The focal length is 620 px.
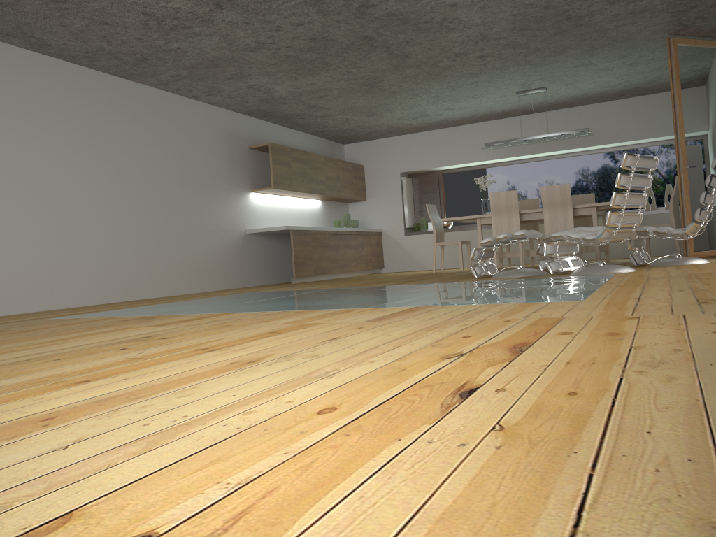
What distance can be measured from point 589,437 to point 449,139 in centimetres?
1024

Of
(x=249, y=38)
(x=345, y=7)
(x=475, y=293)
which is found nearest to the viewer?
(x=475, y=293)

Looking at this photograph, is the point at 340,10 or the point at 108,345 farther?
the point at 340,10

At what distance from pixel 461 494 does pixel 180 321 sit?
291 cm

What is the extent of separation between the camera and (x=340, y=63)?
685 cm

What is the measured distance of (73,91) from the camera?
6.24 meters

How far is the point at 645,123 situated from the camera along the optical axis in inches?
371

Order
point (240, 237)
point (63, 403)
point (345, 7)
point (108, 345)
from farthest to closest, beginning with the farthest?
point (240, 237)
point (345, 7)
point (108, 345)
point (63, 403)

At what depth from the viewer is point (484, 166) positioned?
1091 cm

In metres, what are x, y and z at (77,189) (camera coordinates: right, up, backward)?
(-2.80, 0.61, -6.19)

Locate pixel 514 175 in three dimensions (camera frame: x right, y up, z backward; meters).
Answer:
(2.71, 1.29, -10.71)

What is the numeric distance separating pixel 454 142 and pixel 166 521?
34.3 ft

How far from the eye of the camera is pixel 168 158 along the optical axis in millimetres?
7386

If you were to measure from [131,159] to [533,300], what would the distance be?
5221mm

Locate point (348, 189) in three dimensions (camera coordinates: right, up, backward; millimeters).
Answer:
(-165, 1062, -10830)

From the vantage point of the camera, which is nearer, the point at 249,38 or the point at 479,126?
the point at 249,38

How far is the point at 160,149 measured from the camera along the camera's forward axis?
728 cm

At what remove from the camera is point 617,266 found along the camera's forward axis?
17.4 ft

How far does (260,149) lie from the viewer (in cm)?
905

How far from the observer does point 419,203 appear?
11.4m

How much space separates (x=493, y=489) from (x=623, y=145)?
10277 millimetres

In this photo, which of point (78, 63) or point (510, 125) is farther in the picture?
point (510, 125)

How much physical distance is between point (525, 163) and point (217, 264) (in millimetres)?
5616
